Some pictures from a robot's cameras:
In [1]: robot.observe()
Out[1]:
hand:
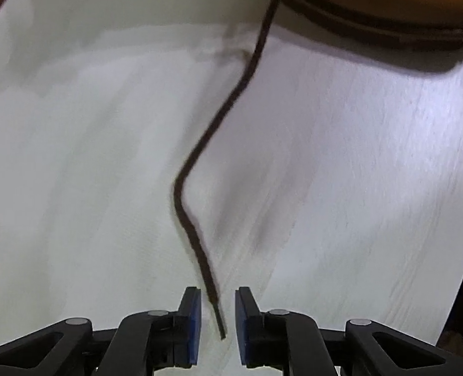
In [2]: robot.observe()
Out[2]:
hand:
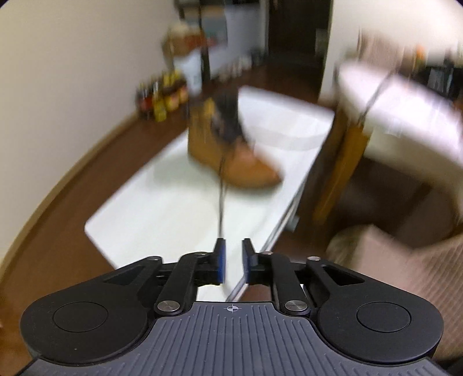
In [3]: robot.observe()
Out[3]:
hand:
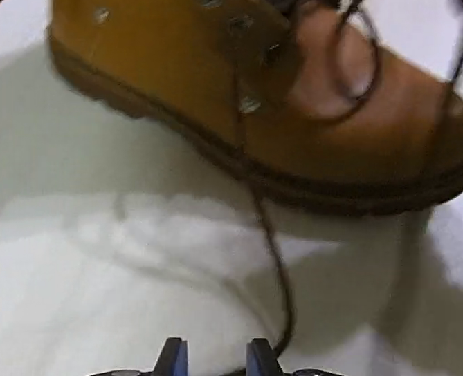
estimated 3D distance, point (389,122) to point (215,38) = 3.9 in.
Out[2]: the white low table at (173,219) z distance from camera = 17.5 in.
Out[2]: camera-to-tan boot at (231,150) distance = 18.0 in.
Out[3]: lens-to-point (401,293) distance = 10.5 in.
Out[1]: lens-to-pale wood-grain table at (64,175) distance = 8.4 in.
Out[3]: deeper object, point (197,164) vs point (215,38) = Point (197,164).
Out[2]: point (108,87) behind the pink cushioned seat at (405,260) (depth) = 40.6 in.
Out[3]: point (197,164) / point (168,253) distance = 2.3 in.
